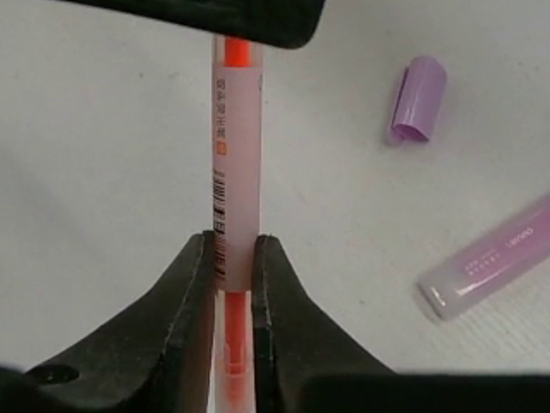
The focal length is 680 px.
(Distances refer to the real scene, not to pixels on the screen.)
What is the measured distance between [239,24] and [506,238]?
9.93 inches

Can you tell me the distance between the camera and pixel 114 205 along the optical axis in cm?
36.5

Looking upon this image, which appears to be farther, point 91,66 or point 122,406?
point 91,66

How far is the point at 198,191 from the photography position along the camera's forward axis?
0.358 metres

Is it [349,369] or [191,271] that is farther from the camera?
[191,271]

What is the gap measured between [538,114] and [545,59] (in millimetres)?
31

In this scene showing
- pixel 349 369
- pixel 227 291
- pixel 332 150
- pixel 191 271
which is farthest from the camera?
pixel 332 150

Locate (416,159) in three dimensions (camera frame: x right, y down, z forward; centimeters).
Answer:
(7.2, -2.4, 34.1)

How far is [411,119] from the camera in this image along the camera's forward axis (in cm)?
32.6

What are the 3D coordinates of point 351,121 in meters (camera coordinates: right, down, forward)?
(0.040, -0.045, 0.353)

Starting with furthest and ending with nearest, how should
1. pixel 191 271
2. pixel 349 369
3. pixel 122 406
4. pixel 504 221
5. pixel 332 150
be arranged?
1. pixel 332 150
2. pixel 504 221
3. pixel 191 271
4. pixel 349 369
5. pixel 122 406

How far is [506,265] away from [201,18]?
25.5cm

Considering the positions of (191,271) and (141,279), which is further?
(141,279)

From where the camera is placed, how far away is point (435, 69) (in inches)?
13.16

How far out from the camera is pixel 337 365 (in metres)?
0.081

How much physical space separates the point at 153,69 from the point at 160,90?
1.4cm

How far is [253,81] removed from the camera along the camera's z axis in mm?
131

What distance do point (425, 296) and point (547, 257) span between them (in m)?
0.058

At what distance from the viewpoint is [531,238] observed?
312 mm

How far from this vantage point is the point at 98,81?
15.26 inches

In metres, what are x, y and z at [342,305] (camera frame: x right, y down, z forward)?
(0.033, 0.048, 0.330)

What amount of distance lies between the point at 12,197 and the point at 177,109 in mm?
106

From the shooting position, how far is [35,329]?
35.6 cm
